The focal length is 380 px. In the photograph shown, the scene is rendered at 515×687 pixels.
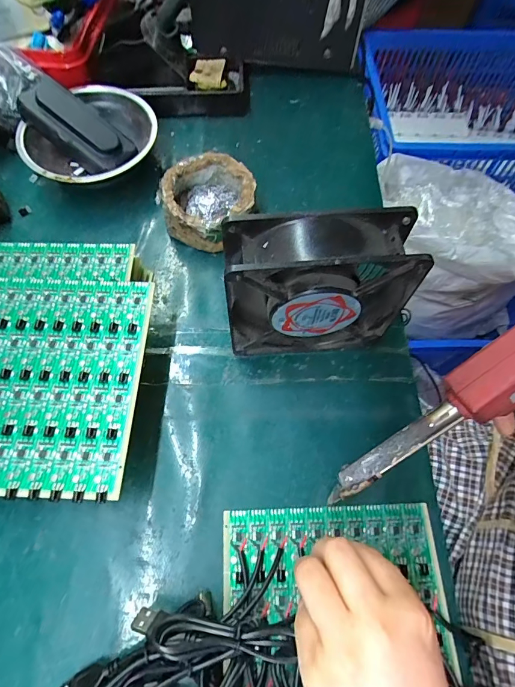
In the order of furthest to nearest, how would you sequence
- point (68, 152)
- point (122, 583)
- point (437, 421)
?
1. point (68, 152)
2. point (122, 583)
3. point (437, 421)

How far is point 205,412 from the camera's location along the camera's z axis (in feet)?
0.97

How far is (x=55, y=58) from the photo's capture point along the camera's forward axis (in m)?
0.38

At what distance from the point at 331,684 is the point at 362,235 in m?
0.22

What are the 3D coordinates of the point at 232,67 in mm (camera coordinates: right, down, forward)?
(-28, -310, 428)

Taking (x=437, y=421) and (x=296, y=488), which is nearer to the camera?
(x=437, y=421)

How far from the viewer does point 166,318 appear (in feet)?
1.07

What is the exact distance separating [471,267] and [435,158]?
1.130 ft

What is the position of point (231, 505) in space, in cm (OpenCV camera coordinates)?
(-1.9, 11.5, 27.0)

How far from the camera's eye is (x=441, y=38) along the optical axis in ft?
3.72

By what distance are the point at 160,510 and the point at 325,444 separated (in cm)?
12.8

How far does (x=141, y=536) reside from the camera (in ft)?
0.86

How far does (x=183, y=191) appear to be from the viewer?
374 millimetres

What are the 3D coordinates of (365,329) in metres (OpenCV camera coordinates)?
(0.085, -0.011, 0.301)

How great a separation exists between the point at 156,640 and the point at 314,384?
0.624ft

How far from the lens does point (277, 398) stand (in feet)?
0.99

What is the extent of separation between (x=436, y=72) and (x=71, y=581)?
1.69 metres

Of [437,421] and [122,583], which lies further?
[122,583]

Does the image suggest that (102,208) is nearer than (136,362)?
No

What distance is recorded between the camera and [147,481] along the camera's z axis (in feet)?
0.90

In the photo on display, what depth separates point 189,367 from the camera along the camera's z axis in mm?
309

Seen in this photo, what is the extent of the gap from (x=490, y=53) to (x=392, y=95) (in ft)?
1.02

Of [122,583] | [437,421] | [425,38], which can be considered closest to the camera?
[437,421]
